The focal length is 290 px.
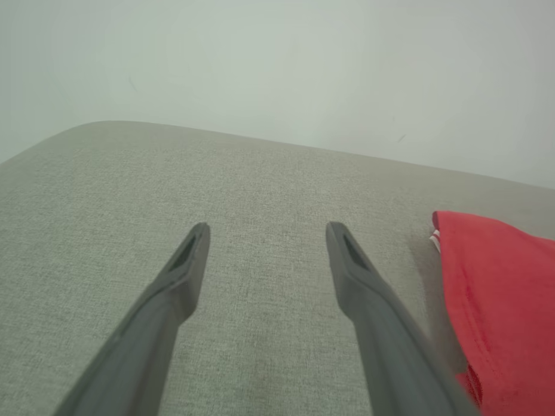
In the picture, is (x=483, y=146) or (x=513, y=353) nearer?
(x=513, y=353)

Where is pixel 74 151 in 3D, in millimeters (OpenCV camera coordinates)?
(-253, -71, 349)

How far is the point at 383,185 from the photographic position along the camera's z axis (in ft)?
1.21

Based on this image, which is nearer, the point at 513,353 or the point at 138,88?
the point at 513,353

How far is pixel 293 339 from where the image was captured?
184 millimetres

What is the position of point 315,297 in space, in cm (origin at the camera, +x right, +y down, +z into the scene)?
(2.8, 6.6, 21.0)

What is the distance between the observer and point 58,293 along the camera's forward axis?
0.18 metres

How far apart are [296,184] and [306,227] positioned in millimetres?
80

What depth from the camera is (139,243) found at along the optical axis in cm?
22.7

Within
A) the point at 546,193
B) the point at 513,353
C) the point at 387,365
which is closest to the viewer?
the point at 387,365

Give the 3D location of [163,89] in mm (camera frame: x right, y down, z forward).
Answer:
(-235, -246, 597)

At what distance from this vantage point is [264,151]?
1.352 ft

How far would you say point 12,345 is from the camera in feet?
0.51

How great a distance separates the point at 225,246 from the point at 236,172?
0.13 meters

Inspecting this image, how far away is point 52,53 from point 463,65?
81.2 centimetres

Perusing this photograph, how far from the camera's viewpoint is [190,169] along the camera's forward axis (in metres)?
0.33

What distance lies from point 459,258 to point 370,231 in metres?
0.08

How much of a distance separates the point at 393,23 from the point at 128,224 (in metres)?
0.57

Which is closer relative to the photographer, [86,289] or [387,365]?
[387,365]

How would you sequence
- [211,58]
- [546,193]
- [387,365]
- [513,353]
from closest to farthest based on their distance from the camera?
[387,365]
[513,353]
[546,193]
[211,58]

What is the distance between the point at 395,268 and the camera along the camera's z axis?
24.4 cm

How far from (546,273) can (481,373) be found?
0.12 m

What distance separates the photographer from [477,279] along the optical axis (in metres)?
0.21
